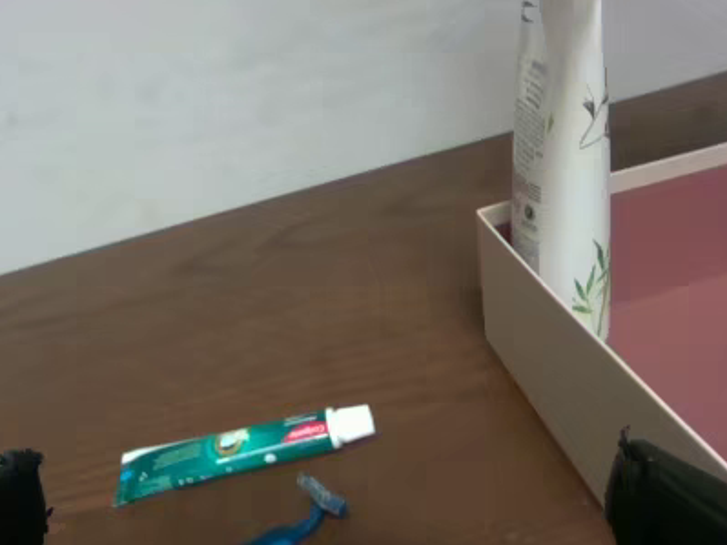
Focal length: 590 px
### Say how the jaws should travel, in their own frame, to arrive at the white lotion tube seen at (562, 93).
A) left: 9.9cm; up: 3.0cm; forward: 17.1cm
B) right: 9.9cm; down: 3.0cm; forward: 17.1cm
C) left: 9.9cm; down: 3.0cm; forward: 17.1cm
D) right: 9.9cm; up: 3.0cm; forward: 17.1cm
D) right: 9.9cm; up: 3.0cm; forward: 17.1cm

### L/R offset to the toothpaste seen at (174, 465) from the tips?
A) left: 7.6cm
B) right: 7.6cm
A) left: 7.6cm

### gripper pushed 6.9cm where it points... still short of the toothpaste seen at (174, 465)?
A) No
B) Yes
B) Yes

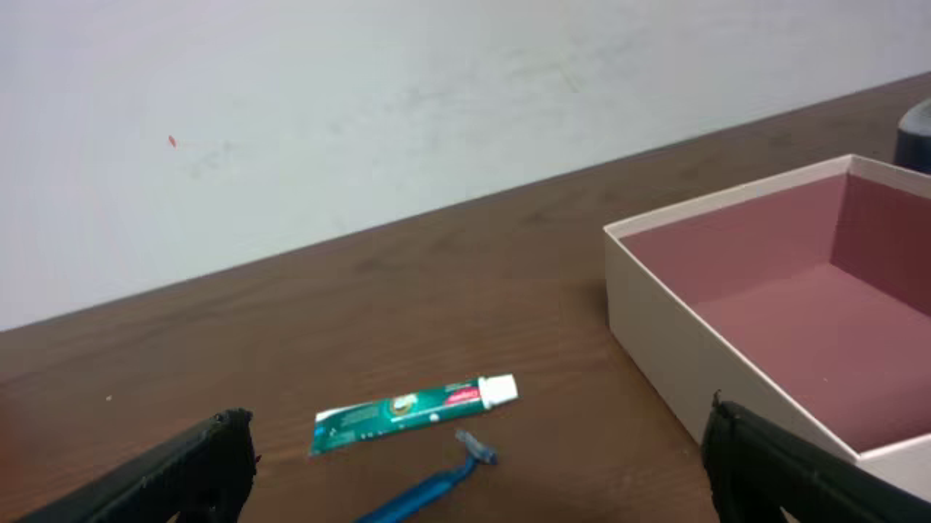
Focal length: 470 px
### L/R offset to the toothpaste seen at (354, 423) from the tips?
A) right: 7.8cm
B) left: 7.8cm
B) left: 7.8cm

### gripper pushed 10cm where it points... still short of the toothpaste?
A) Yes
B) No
A) Yes

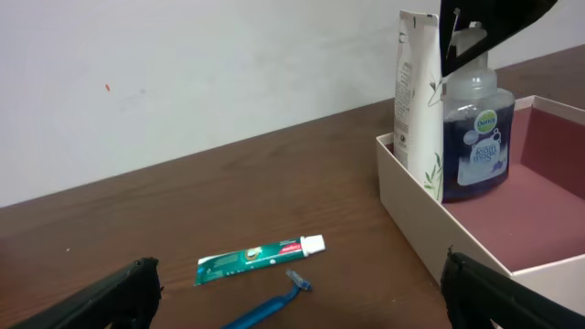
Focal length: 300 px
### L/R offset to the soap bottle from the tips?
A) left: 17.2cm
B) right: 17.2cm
B) right: 17.2cm

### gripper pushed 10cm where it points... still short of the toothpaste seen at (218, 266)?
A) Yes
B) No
A) Yes

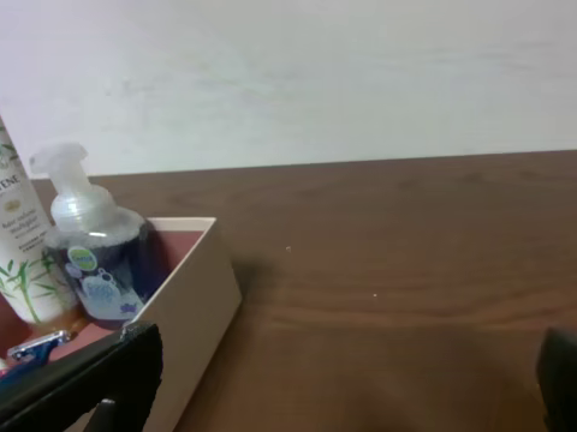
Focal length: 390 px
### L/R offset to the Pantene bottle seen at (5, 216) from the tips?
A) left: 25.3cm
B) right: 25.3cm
A) left: 25.3cm

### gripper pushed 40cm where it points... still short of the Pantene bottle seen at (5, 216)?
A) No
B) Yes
A) No

